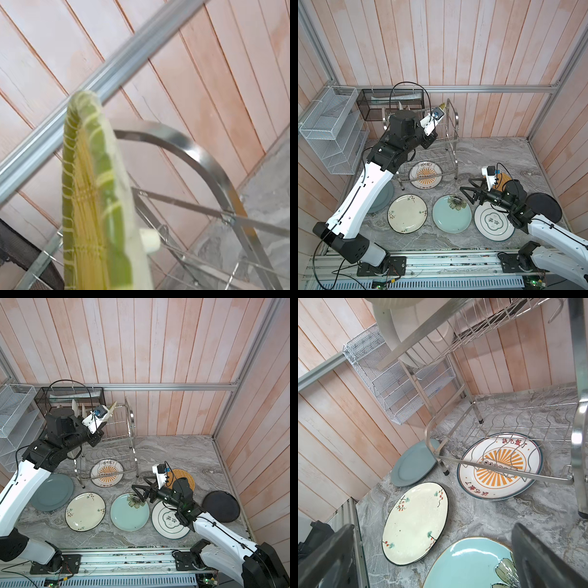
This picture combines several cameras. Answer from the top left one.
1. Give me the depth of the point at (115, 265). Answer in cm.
About 6.6 centimeters
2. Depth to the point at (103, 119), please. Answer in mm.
About 94 millimeters
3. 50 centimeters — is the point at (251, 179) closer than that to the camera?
Nope
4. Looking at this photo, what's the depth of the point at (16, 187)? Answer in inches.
About 16.8 inches
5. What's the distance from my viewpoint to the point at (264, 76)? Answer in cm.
About 68.8 centimeters
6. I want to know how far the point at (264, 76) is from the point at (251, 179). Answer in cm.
About 20.5 centimeters
